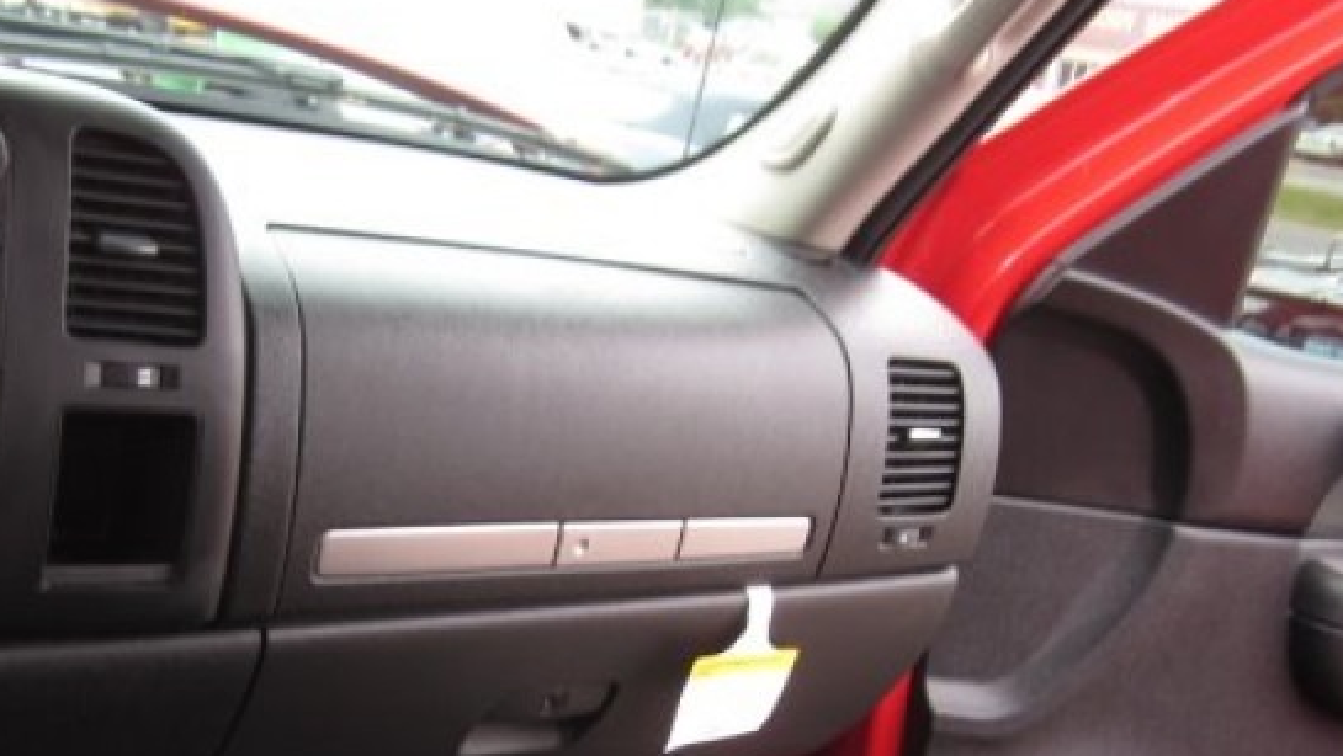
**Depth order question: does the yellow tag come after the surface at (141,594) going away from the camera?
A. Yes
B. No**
A.

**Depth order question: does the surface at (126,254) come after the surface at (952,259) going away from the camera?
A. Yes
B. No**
B.

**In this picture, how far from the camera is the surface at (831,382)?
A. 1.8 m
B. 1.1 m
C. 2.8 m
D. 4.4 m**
A.

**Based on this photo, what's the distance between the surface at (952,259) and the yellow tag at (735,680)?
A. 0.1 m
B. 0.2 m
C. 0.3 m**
C.

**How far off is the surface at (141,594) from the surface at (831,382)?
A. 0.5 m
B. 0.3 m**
A.

